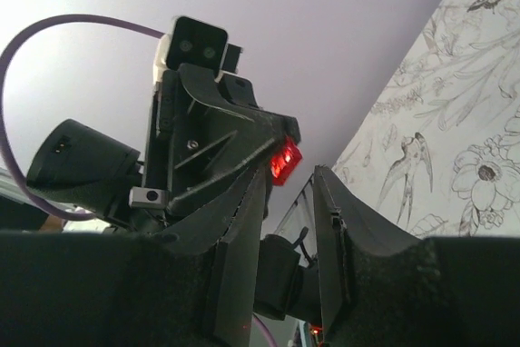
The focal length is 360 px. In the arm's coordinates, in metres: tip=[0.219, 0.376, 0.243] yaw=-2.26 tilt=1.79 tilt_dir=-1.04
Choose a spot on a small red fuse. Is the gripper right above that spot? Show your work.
Small red fuse: pixel (286, 160)
Spot straight below the gripper: (279, 174)
Error right in the picture ≈ 0.006 m
Error up in the picture ≈ 0.000 m
Picture right, in the arm's axes = (cos(yaw), sin(yaw)) = (cos(-2.26), sin(-2.26)) = (-0.636, -0.772)
Picture up, in the arm's axes = (-sin(yaw), cos(yaw)) = (0.772, -0.636)
Move = error right * picture right + error up * picture up = 0.006 * (-0.636, -0.772) + 0.000 * (0.772, -0.636) = (-0.004, -0.005) m
Goal = tip + move = (0.219, 0.376) + (-0.004, -0.005) = (0.215, 0.371) m
Length of the move = sqrt((-0.004)^2 + (-0.005)^2) = 0.006 m
Lined up (within 0.02 m)? 0.006 < 0.02, so yes
